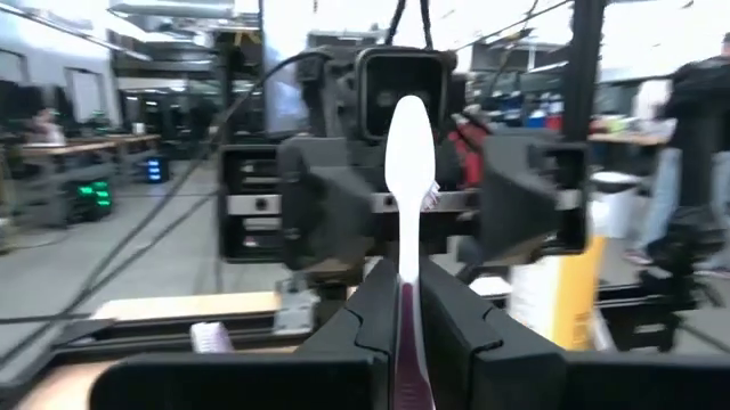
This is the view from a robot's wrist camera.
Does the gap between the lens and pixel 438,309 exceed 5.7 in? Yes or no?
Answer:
no
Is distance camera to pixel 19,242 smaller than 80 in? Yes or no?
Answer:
no
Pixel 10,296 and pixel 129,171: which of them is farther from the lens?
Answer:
pixel 129,171
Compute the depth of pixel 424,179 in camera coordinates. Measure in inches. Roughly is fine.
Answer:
4
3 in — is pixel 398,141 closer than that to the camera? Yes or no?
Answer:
no
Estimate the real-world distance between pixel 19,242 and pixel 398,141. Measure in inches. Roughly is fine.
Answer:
183
